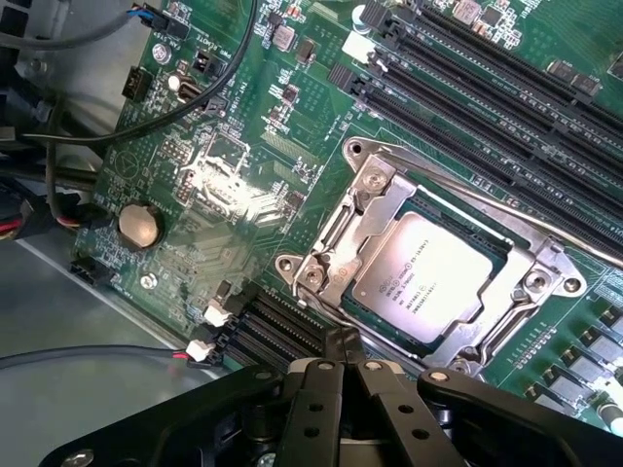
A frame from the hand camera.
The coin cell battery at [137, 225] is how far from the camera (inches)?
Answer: Approximately 7 inches.
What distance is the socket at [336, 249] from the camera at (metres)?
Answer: 0.15 metres or so.
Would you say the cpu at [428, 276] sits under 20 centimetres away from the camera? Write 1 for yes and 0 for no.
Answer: 1
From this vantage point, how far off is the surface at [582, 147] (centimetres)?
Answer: Estimated at 13 centimetres.
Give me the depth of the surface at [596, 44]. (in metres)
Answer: 0.12 metres from the camera.
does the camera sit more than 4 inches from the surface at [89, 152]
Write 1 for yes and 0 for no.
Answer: 1
